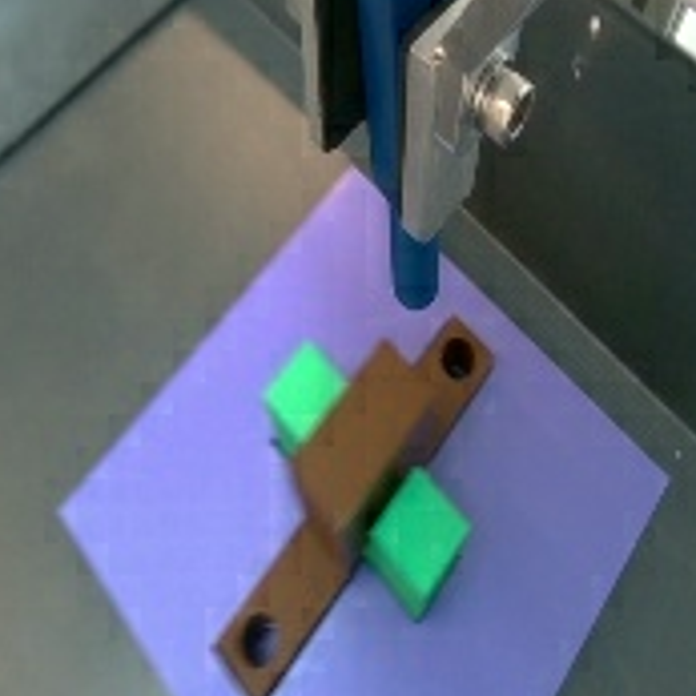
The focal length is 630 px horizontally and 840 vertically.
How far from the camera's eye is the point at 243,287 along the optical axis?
0.439 metres

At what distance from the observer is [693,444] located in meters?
0.392

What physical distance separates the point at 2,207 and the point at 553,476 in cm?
41.4

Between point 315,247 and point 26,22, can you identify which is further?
point 26,22

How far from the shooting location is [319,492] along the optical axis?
0.257m

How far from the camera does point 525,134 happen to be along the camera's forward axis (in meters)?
0.387

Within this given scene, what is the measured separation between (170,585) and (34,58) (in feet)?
1.116

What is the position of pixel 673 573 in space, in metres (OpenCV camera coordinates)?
(0.190, 0.098, 0.369)

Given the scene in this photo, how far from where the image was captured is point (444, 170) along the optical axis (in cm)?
13.0

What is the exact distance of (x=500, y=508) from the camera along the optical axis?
331 mm

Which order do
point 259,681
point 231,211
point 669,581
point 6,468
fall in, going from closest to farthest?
point 259,681 < point 669,581 < point 6,468 < point 231,211

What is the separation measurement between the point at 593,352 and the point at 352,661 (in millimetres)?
221

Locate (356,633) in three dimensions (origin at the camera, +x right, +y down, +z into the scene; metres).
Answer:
(0.004, 0.105, 0.315)

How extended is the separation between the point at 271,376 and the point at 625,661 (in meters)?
0.231

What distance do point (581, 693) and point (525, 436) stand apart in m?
0.112

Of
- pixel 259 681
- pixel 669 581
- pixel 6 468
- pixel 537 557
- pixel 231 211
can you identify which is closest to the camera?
pixel 259 681

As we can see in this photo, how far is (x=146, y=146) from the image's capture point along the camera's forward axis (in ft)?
1.579

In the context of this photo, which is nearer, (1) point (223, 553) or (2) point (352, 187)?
(1) point (223, 553)

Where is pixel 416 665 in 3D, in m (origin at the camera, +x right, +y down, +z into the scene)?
(0.033, 0.114, 0.310)

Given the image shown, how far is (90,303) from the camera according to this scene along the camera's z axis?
1.442ft

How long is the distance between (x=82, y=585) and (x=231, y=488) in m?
0.114

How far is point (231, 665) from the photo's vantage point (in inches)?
11.98

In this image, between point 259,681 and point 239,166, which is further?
point 239,166
